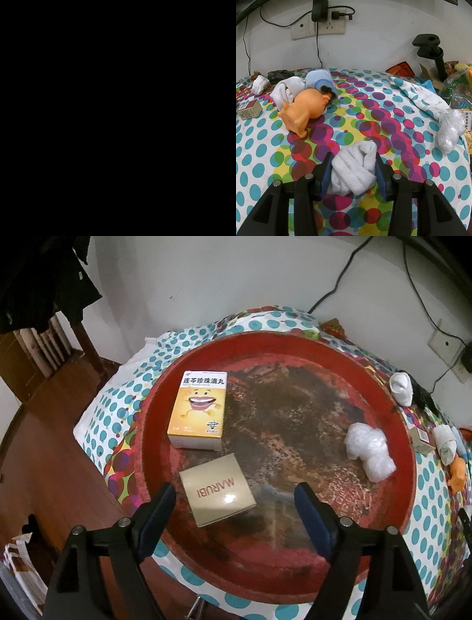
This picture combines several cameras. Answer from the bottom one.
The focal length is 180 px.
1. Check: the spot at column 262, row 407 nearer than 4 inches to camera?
No.
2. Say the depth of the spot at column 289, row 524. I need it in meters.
~0.149 meters.
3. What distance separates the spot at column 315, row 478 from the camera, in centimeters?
~17.1 centimeters.
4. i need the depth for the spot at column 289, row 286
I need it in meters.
~0.295 meters.
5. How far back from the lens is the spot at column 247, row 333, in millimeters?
~235 millimeters.
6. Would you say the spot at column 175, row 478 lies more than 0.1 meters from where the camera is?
Yes.
